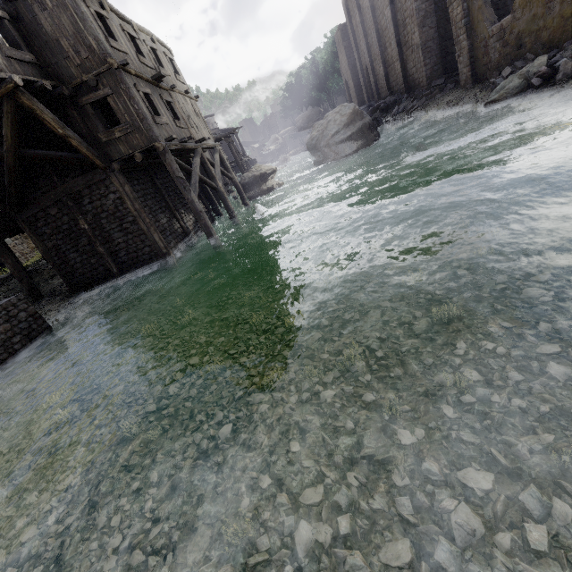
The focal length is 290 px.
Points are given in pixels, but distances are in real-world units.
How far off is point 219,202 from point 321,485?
83.5ft

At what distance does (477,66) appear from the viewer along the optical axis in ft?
58.3

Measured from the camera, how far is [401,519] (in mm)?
2439

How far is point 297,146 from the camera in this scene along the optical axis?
2069 inches

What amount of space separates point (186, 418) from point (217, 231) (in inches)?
513

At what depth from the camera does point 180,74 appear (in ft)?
57.6

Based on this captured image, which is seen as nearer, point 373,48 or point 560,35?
point 560,35

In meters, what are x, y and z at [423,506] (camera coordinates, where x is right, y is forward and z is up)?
(1.18, 2.46, -1.89)

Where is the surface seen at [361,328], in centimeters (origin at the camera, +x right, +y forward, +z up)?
(126, 476, -71)

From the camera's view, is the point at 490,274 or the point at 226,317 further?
the point at 226,317

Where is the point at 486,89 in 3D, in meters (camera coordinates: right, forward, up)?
(11.12, 15.84, 10.87)

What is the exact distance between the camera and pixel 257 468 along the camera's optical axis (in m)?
3.31

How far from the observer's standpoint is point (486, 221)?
6172 millimetres

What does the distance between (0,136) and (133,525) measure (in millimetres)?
14941

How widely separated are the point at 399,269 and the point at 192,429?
476 cm

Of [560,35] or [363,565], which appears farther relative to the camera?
[560,35]

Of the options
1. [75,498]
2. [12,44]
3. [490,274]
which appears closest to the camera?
[75,498]

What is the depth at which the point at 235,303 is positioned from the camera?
24.3ft

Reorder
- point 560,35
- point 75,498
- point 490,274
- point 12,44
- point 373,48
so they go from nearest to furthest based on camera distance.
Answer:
point 75,498
point 490,274
point 12,44
point 560,35
point 373,48

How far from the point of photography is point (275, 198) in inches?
753

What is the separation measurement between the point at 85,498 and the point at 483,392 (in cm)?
511

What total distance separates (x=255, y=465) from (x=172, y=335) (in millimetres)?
4525

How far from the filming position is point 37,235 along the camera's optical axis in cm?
1273
